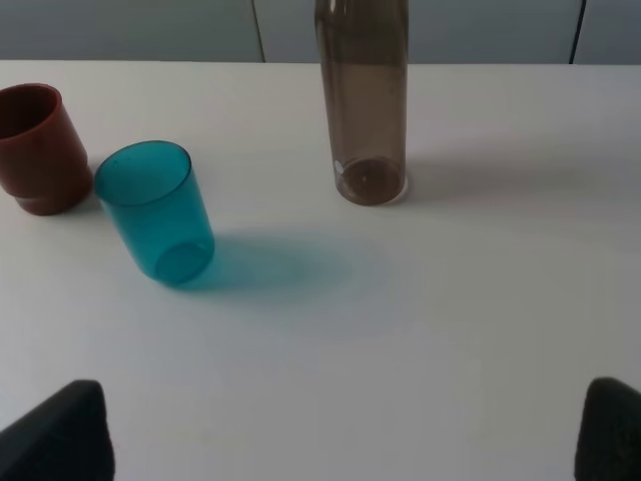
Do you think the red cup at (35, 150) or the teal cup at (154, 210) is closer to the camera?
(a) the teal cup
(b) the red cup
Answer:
a
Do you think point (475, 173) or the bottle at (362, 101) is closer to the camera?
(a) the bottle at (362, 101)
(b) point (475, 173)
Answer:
a
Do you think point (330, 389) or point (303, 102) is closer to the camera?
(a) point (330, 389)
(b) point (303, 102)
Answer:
a
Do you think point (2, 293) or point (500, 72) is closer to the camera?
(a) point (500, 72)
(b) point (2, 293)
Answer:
b
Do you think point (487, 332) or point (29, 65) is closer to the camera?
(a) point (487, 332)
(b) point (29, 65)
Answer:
a
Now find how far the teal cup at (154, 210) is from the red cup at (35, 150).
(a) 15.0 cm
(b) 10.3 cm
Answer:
a
